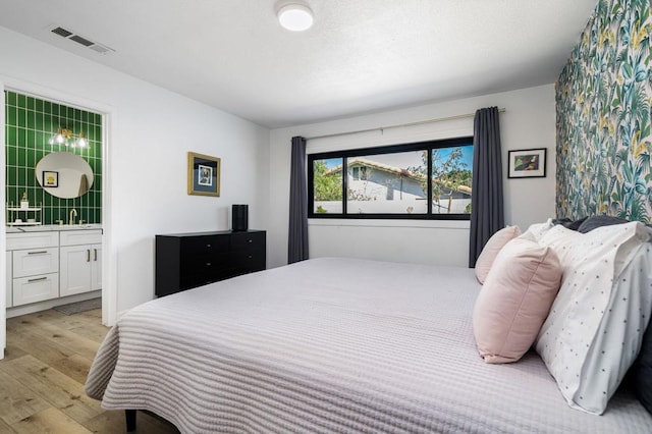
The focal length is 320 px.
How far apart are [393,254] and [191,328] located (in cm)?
311

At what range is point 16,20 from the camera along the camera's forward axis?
226 cm

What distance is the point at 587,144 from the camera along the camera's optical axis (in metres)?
2.23

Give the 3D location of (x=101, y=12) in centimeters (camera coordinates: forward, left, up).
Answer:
(214, 150, 137)

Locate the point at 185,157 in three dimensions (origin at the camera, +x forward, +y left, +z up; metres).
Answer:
(3.74, 1.64, 0.70)

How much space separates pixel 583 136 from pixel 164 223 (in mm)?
3894

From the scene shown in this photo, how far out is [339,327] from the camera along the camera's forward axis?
1292 millimetres

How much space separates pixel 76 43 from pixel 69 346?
2.42m

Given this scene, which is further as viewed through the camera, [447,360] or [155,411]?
[155,411]

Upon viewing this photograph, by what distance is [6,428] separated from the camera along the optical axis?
62.1 inches

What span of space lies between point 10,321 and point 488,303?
4.29m

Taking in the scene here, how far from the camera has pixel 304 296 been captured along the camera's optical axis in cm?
174

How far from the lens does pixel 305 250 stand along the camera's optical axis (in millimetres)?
4602

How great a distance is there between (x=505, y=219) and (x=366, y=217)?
1.64 metres

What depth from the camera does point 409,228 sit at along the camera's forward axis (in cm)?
397

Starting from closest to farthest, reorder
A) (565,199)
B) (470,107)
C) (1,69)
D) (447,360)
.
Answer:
(447,360)
(1,69)
(565,199)
(470,107)

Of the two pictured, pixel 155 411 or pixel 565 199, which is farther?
pixel 565 199

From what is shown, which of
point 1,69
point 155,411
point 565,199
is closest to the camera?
point 155,411

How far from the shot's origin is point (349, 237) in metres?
4.39

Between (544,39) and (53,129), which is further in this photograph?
(53,129)

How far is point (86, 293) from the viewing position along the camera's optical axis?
3.97m

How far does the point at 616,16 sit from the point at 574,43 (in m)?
0.85

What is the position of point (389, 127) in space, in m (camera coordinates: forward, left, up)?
(4.08, -0.81, 1.14)
